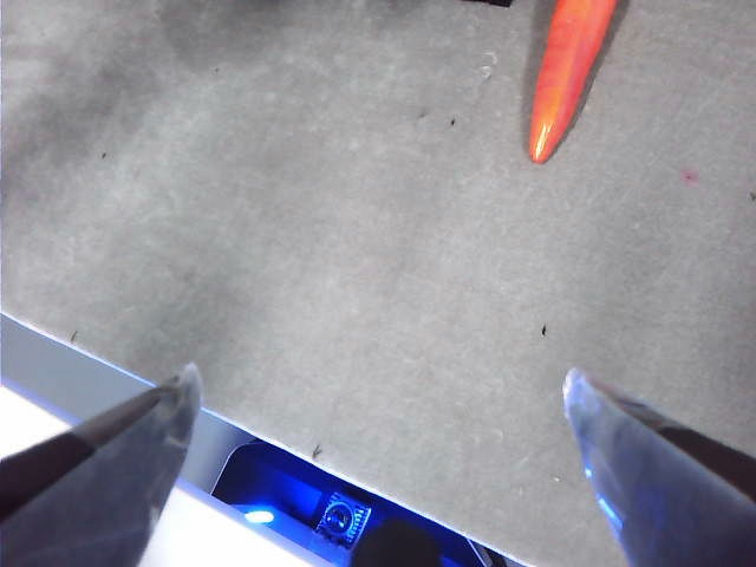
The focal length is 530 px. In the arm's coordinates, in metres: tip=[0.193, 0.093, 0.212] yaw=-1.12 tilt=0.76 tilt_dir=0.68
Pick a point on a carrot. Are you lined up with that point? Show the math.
Carrot: at (579, 20)
Spot straight below the gripper: (456, 445)
Gap right in the picture: about 0.094 m
Gap up in the picture: about 0.259 m
Picture right, in the arm's axes = (cos(yaw), sin(yaw)) = (cos(-1.12), sin(-1.12)) = (0.436, -0.900)
Picture up, in the arm's axes = (-sin(yaw), cos(yaw)) = (0.900, 0.436)
Move = gap right * picture right + gap up * picture up = 0.094 * (0.436, -0.900) + 0.259 * (0.900, 0.436) = (0.274, 0.028) m
Goal = tip + move = (0.193, 0.093) + (0.274, 0.028) = (0.467, 0.121) m
Distance to move = sqrt(0.274^2 + 0.028^2) = 0.275 m
Lined up (within 0.02 m)? 0.275 >= 0.02, so no
